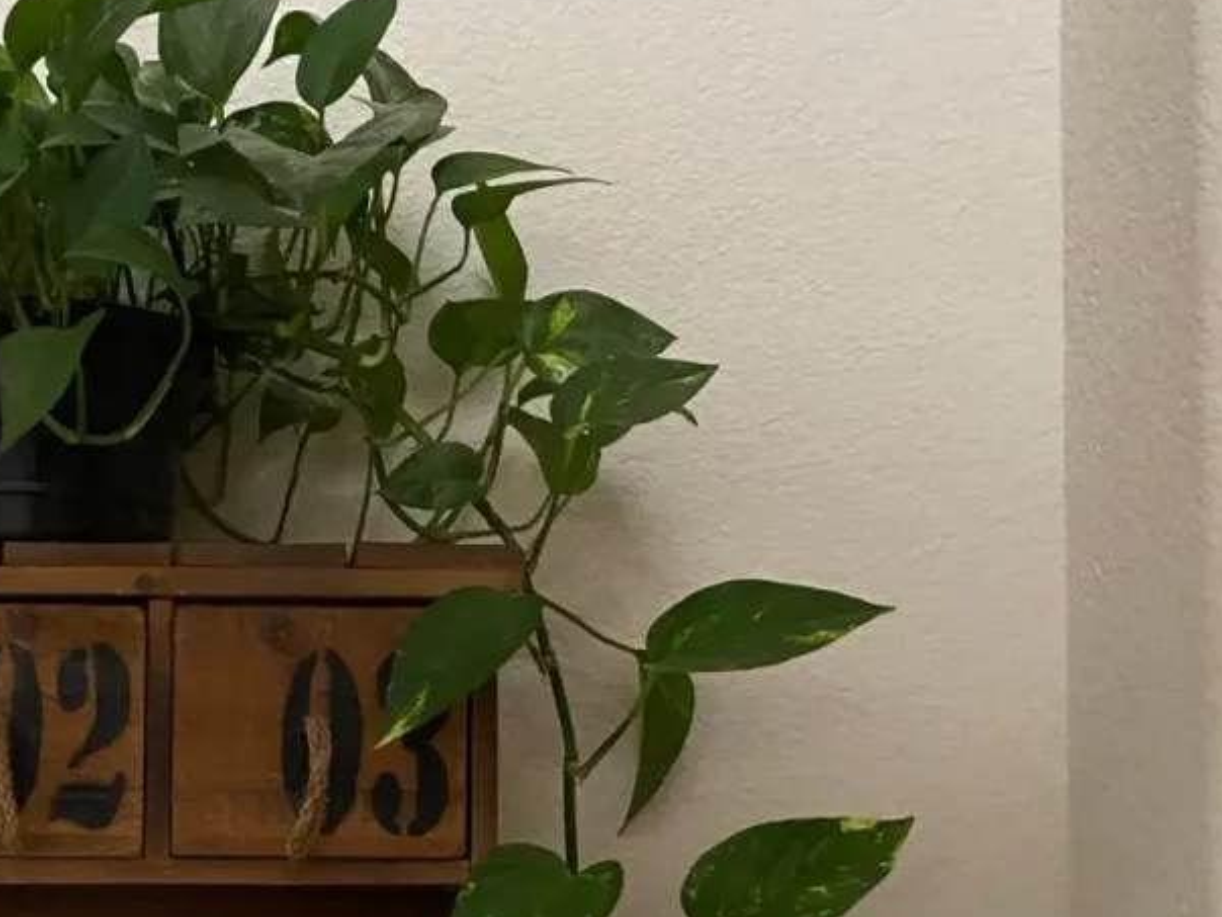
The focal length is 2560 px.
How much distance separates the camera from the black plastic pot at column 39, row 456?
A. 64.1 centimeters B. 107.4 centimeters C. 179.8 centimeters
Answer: B. 107.4 centimeters
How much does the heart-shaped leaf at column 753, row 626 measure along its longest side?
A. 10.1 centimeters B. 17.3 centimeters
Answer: A. 10.1 centimeters
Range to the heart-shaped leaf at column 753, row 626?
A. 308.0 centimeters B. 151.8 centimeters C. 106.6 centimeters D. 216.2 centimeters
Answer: C. 106.6 centimeters
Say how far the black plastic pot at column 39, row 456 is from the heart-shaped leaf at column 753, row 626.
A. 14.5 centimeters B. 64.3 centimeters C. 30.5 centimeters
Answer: C. 30.5 centimeters
